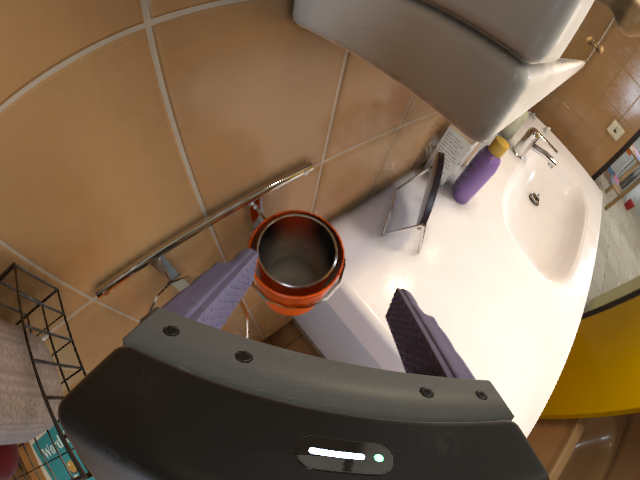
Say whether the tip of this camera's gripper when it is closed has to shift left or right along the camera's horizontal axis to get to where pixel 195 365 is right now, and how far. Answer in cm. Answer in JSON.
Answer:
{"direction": "left", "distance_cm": 3.1}

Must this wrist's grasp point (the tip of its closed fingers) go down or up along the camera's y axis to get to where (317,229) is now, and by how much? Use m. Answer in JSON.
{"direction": "up", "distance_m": 0.042}

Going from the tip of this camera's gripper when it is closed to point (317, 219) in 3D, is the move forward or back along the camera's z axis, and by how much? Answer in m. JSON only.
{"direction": "forward", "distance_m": 0.098}

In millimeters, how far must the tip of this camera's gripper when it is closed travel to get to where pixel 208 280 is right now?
86

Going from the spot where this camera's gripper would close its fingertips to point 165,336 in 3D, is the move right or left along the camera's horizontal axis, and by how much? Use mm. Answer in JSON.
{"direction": "left", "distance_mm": 42}

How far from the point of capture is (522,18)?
0.050 metres

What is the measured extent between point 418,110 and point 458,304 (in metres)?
0.339

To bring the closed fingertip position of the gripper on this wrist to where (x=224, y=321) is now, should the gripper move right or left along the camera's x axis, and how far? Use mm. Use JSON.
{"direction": "left", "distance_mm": 50}

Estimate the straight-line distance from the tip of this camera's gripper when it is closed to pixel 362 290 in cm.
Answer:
26.4

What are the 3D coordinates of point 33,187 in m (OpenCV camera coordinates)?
(-0.169, -0.031, 0.096)

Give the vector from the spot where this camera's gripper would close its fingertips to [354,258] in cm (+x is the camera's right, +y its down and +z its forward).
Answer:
(5.5, 0.0, 27.5)

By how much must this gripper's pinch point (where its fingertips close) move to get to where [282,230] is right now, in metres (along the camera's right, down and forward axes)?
(-0.043, -0.041, 0.106)

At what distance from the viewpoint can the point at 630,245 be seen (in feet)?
6.985

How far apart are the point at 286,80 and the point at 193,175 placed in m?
0.103

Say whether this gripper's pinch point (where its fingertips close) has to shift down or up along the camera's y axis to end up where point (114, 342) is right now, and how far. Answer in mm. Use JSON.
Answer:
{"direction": "down", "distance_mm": 112}

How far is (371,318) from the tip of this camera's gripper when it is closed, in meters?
0.263

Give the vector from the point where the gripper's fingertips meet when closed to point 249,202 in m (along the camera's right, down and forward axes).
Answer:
(-0.072, -0.068, 0.079)

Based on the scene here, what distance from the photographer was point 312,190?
1.178ft

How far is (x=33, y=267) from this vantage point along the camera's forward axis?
0.126 meters

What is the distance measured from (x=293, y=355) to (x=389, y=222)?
18.05 inches
